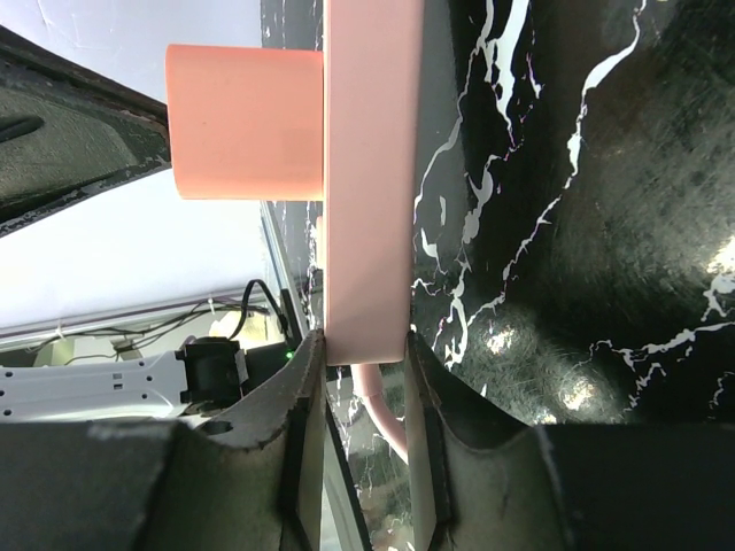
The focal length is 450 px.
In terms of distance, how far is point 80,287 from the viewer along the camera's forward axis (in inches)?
30.88

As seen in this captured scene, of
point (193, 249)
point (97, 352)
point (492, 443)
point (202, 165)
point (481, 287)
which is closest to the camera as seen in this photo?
point (492, 443)

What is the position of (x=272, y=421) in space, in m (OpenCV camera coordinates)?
(-0.017, 0.024, 0.075)

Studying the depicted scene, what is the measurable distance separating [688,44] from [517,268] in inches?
2.69

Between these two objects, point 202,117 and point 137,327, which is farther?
point 137,327

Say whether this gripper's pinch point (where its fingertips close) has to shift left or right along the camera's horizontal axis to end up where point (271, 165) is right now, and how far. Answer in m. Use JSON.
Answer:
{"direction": "left", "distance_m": 0.027}

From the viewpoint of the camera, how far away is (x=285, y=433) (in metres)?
0.069

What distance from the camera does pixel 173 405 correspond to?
470 millimetres

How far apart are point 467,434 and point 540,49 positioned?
0.313 feet

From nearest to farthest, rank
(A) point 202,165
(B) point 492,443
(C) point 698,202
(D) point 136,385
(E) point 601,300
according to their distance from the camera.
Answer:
(B) point 492,443, (C) point 698,202, (E) point 601,300, (A) point 202,165, (D) point 136,385

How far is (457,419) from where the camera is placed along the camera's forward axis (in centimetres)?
7.6

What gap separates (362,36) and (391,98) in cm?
1.7

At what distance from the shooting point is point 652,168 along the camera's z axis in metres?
0.088

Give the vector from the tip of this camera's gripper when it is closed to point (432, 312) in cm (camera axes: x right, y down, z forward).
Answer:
(2.8, -0.5, 4.5)

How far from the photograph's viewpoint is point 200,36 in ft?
1.707

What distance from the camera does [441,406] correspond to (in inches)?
3.27

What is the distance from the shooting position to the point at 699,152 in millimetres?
79

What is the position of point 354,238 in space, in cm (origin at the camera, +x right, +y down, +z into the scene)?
(-0.5, -1.2, 13.1)

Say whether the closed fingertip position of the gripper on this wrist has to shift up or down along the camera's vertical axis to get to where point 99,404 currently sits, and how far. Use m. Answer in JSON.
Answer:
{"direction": "down", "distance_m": 0.102}

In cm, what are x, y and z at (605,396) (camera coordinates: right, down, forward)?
(5.7, 2.8, 10.9)

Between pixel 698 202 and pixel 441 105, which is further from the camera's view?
pixel 441 105

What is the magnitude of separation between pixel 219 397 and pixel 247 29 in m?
0.430

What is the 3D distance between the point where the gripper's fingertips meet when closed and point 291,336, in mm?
442

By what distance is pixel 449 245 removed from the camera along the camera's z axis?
6.70 inches

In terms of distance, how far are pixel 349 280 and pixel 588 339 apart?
6.6 centimetres

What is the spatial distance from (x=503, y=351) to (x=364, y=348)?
0.152 ft
